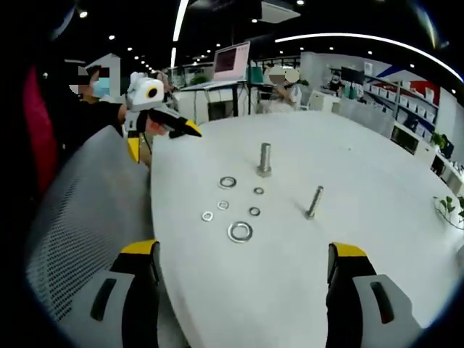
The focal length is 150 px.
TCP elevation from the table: 7.8 centimeters
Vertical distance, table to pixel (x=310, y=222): 0.0 centimeters
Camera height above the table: 20.6 centimeters
